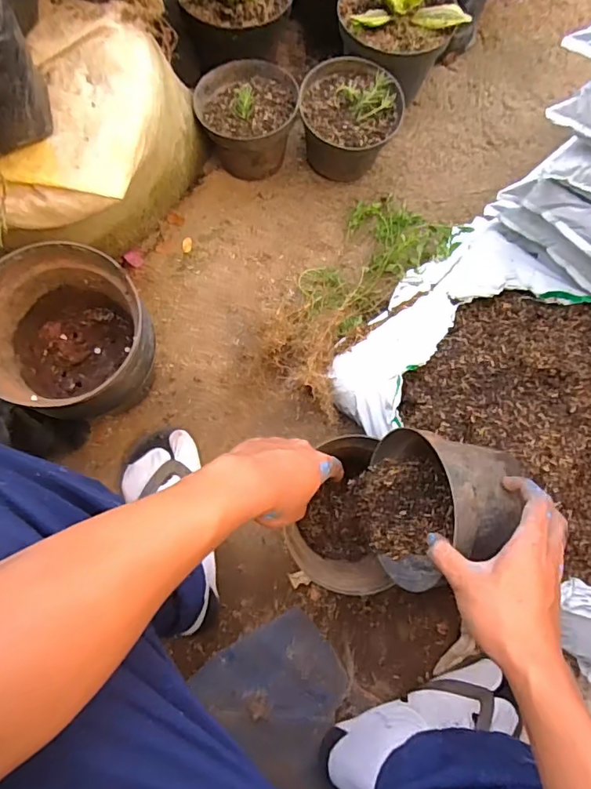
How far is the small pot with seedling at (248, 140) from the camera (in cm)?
78.8
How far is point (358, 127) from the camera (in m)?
0.716
